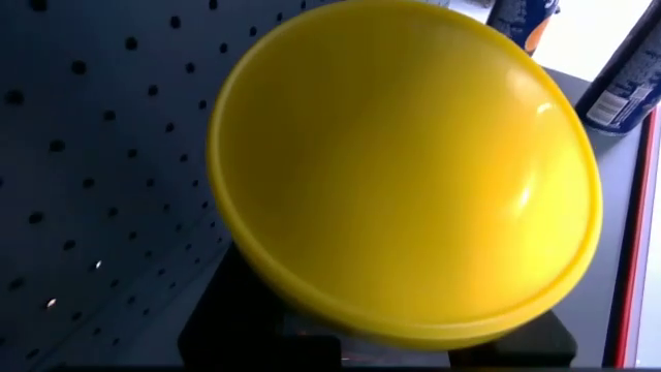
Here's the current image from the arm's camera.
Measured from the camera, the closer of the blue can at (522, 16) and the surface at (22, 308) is the surface at (22, 308).
